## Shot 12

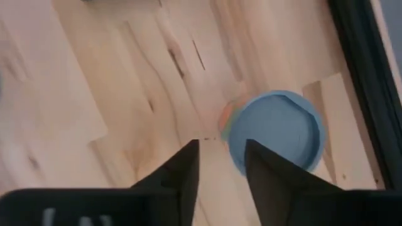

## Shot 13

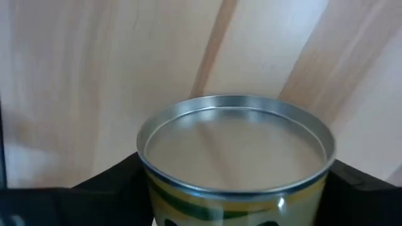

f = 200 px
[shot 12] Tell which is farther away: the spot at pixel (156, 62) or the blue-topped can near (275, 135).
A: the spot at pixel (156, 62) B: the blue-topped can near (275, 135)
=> A: the spot at pixel (156, 62)
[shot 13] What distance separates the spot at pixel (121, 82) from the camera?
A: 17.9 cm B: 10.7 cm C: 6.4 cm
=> B: 10.7 cm
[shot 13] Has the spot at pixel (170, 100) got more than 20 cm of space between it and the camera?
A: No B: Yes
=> A: No
